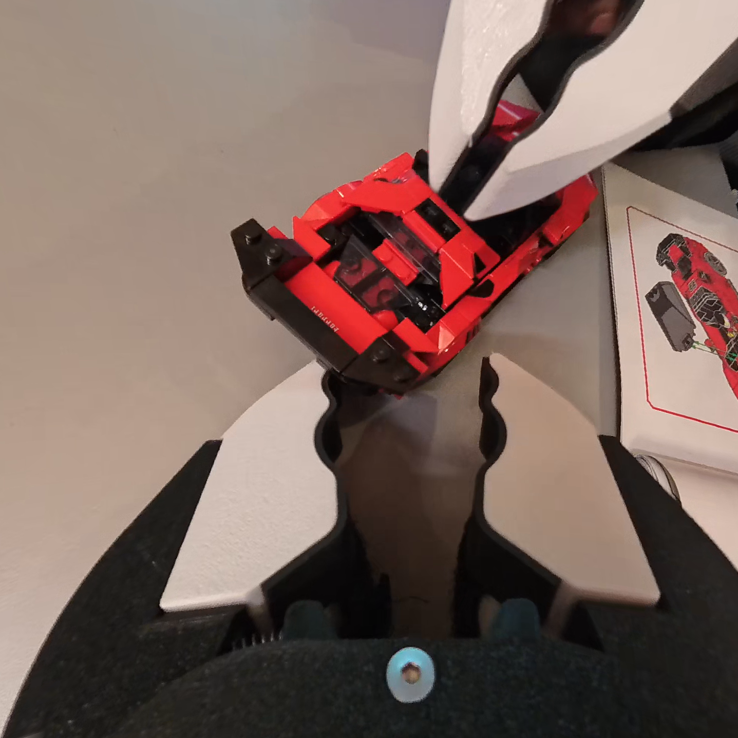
(1) What distance separates the lego car near 399,268 from the grey counter near 106,162?
1. 28.1 cm 2. 18.2 cm 3. 43.5 cm 4. 11.7 cm
Solution: 4
(2) Looking at this photo, what's the depth of the lego car near 399,268?
1. 13.6 cm 2. 29.2 cm 3. 135.3 cm 4. 62.9 cm
Solution: 1
(3) For the log: distance between the surface at 735,97 and the surface at 553,327?
1. 10.2 cm 2. 22.3 cm
Solution: 2
(4) Is the surface at 665,160 less than 10 cm from the camera?
1. No 2. Yes
Solution: 1
